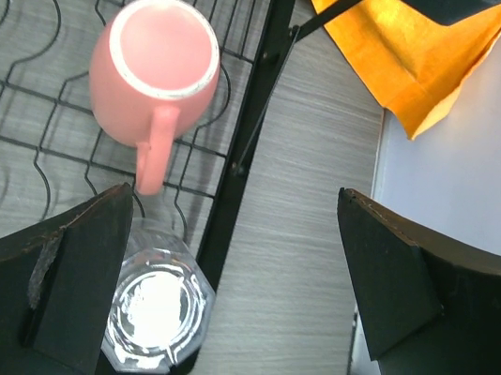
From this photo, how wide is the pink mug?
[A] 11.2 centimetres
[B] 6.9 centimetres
[B]
